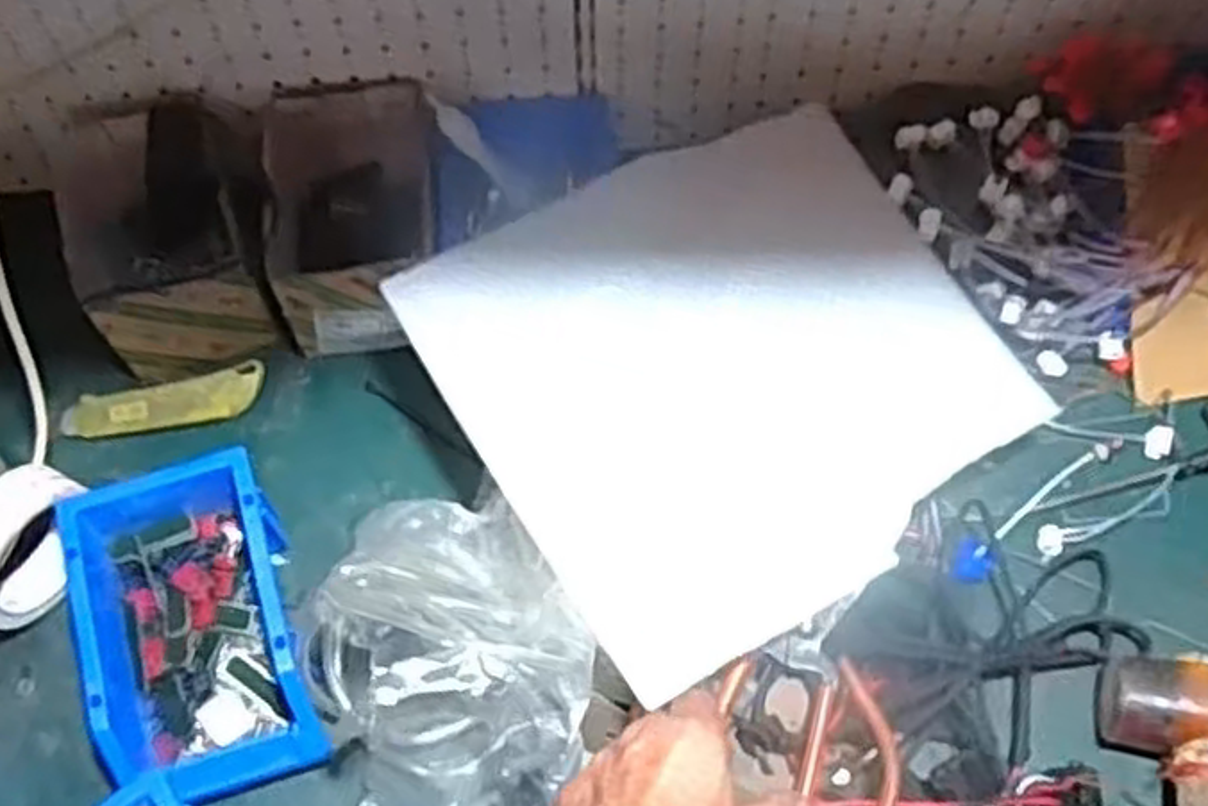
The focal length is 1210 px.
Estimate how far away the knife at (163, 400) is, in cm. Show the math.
Edges: (60, 428), (263, 385)
Real span across the line of sight ≈ 13.7 cm
Span in pixels = √((263 - 60)² + (428 - 385)²) = 208 px
Depth = focal length · real span / span in pixels = 1210 · 13.7 / 208 = 79.7 cm
